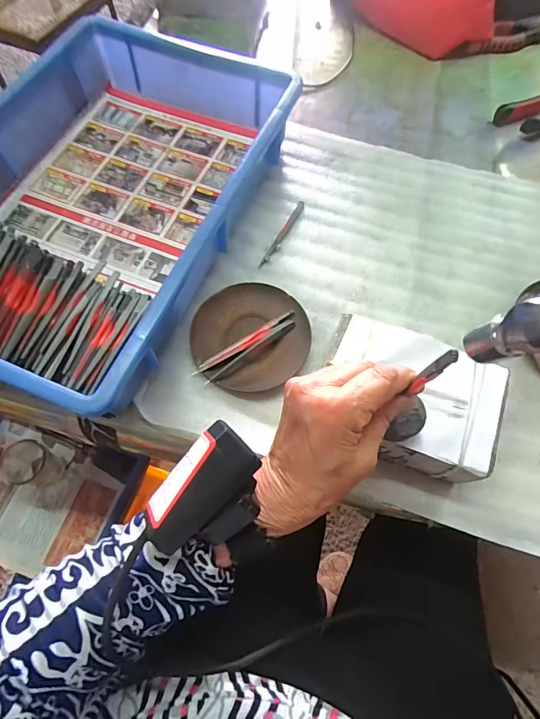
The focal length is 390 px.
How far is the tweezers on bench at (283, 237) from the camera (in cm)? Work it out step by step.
Opposite edges: (303, 201), (259, 268)
Real size: about 9.1 cm
Size in pixels = sqrt((303 - 259)^2 + (268 - 201)^2) = 80 px
Depth = focal length * real size / size in pixels = 390 * 9.1 / 80 = 44.4 cm
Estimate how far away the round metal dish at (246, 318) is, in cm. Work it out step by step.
Opposite edges: (188, 338), (312, 338)
Real size: about 12.1 cm
Size in pixels = 312 - 188 = 124 px
Depth = focal length * real size / size in pixels = 390 * 12.1 / 124 = 38.1 cm
